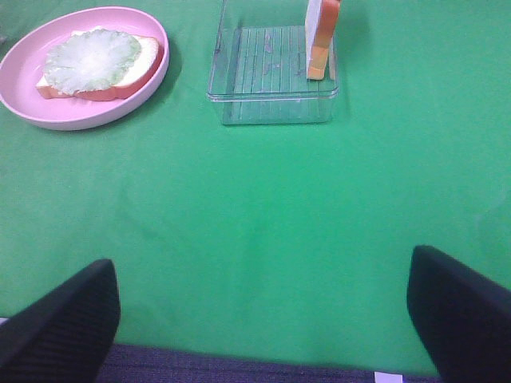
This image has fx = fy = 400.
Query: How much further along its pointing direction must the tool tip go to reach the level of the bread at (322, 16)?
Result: 31.9 cm.
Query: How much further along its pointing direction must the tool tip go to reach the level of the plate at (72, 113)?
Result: 35.7 cm.
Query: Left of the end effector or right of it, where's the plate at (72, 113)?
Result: Left.
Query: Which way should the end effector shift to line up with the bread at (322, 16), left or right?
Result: Right.
